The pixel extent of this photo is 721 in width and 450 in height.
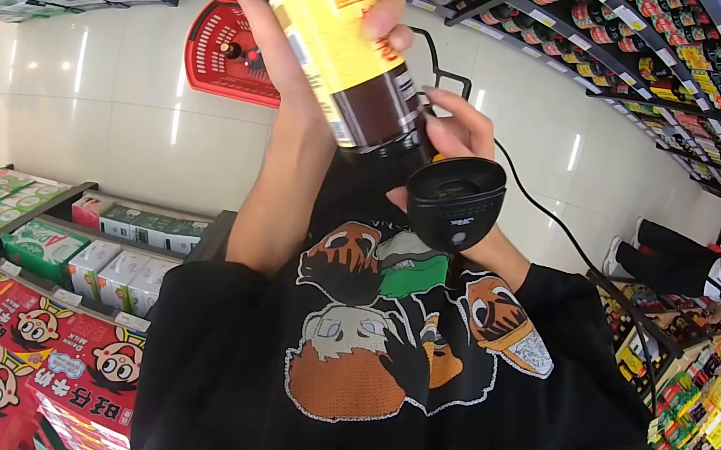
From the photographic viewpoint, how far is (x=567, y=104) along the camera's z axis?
1258 millimetres

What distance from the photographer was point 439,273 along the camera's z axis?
305 millimetres

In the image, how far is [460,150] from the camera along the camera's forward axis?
0.692ft

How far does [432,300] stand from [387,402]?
10.0cm

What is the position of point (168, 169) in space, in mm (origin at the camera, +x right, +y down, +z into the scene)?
(-935, -262, 1402)

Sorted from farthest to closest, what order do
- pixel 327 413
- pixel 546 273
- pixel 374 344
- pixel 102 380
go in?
pixel 102 380
pixel 546 273
pixel 374 344
pixel 327 413

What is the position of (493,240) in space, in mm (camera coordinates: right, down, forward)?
(149, 18, 346)

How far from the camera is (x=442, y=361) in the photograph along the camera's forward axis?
223 mm

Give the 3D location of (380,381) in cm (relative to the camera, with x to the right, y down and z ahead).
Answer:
(1.5, 10.8, 20.9)

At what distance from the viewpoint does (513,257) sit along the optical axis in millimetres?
353

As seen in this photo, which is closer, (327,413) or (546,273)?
(327,413)

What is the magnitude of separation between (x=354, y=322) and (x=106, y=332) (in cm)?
64.6

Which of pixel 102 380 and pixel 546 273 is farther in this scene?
pixel 102 380

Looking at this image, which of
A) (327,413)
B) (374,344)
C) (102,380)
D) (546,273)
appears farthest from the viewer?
(102,380)

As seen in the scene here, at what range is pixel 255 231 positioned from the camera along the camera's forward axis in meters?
0.313

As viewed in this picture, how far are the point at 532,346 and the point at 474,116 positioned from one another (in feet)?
0.626

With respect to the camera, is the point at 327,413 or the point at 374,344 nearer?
the point at 327,413

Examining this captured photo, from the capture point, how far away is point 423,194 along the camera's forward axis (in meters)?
0.211

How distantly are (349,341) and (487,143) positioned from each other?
185 millimetres

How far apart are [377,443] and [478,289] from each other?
176 mm

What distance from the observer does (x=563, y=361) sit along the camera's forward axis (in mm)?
234

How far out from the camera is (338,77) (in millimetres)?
182

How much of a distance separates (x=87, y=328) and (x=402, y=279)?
2.339ft
